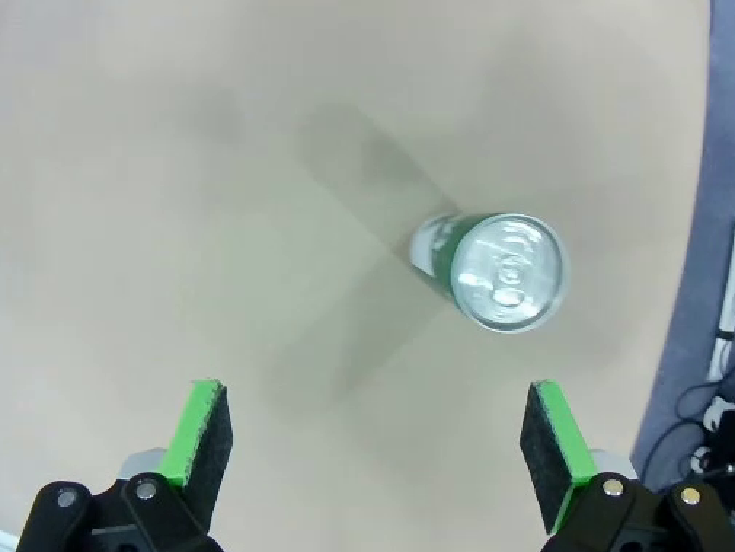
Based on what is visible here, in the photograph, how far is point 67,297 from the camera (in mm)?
338

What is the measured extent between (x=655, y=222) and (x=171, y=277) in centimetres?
35.7

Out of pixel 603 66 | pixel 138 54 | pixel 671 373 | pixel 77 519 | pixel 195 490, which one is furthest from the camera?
pixel 671 373

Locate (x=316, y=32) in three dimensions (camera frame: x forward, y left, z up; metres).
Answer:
(0.328, 0.035, 0.163)

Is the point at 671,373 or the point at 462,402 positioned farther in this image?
the point at 671,373

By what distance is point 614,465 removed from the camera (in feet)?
0.319

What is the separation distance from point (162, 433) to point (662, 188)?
1.372ft

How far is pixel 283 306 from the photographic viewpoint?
0.349 meters

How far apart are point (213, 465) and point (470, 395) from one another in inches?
10.96

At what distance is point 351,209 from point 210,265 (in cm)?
10.2

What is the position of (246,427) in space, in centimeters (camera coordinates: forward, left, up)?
(35.8, 8.6, -10.7)

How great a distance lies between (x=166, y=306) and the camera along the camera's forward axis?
0.344 m

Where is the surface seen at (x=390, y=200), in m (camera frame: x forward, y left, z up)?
(0.345, -0.015, 0.050)

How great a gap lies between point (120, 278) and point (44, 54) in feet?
0.588

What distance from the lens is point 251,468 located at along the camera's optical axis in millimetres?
362

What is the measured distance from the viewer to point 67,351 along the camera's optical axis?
342 mm

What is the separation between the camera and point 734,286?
125.5cm

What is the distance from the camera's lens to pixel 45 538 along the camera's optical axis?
0.239 ft

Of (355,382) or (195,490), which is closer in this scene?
(195,490)

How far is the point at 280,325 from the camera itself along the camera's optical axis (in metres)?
0.351

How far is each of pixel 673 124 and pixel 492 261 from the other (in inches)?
10.09

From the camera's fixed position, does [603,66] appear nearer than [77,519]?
No

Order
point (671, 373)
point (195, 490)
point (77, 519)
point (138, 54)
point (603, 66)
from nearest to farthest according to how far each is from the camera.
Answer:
1. point (77, 519)
2. point (195, 490)
3. point (138, 54)
4. point (603, 66)
5. point (671, 373)
